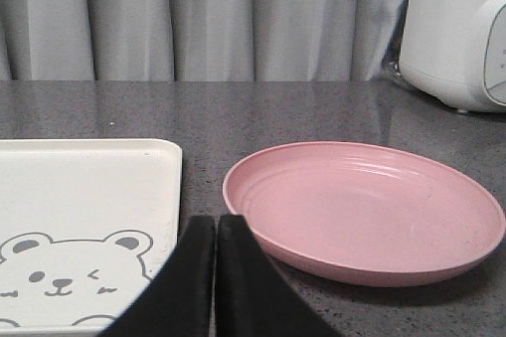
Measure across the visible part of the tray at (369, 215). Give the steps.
Real size ≈ 18.7 cm
Edges: (224, 191), (502, 237)
Size in the image = √((502 − 224)² + (237 − 191)²) = 282 px
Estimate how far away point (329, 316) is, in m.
0.29
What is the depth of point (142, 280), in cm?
30.8
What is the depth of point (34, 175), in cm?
44.7
